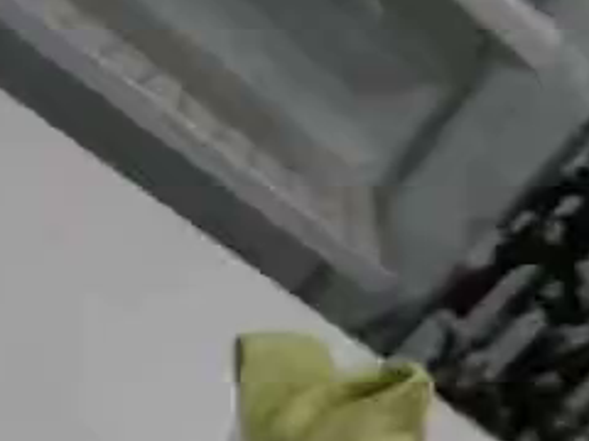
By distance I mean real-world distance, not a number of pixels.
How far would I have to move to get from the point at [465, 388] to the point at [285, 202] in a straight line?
421mm.
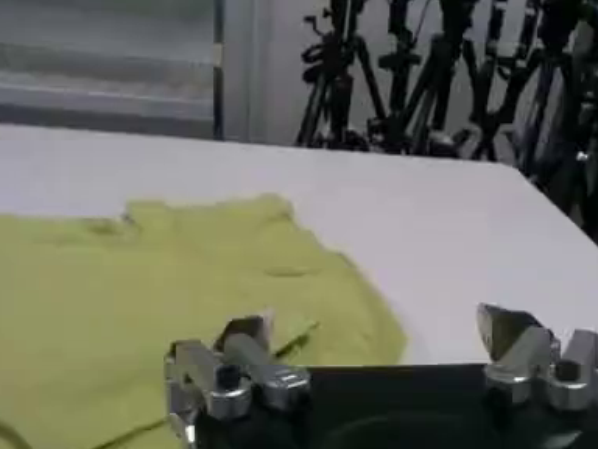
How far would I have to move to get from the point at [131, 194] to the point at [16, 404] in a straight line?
287mm.
